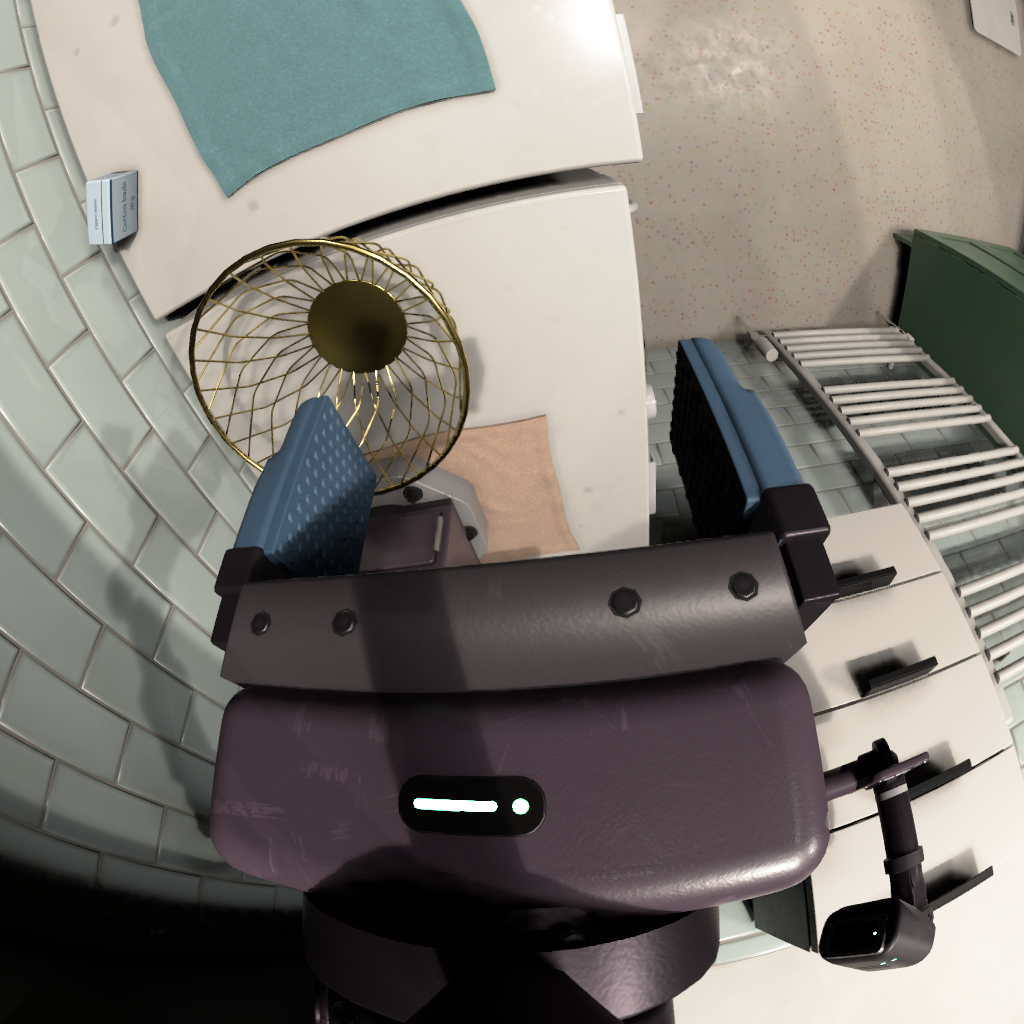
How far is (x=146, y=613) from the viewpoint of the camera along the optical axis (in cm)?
39.8

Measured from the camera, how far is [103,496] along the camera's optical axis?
35.8 centimetres

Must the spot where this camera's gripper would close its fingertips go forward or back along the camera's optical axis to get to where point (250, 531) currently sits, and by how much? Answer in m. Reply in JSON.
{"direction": "back", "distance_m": 0.035}

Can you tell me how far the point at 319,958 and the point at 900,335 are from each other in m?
1.680

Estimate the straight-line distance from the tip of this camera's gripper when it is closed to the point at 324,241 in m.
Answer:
0.253

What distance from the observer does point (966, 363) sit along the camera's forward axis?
80.6cm

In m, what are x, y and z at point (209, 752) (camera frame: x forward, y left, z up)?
(0.435, 0.378, -0.300)

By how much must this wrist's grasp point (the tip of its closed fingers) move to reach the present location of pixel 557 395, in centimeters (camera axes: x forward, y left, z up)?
(38.9, -5.4, 10.6)

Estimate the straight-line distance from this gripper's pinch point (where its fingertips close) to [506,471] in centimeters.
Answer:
47.0

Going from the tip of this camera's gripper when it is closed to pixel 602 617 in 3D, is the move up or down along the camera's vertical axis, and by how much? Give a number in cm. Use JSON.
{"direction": "down", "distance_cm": 4.3}

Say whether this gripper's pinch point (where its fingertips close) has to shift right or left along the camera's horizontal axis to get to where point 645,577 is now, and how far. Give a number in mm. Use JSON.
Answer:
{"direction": "right", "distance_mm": 21}

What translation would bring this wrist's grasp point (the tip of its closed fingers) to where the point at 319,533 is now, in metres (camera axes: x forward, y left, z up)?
(-0.018, 0.047, -0.033)

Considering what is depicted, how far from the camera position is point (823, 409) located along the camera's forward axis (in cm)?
91.0

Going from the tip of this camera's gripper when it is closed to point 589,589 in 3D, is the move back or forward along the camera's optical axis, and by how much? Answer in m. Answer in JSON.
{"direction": "back", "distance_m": 0.063}

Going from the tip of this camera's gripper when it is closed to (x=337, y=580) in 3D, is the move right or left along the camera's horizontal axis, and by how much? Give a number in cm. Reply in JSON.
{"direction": "left", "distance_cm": 2.8}

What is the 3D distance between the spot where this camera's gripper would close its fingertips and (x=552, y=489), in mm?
495

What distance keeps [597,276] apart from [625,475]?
278mm

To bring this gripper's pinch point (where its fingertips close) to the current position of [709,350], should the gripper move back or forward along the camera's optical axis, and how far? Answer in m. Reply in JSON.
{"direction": "back", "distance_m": 0.028}

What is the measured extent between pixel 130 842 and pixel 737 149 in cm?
175.9

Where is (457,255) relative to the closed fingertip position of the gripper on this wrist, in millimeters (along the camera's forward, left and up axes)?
(268, 51, 219)
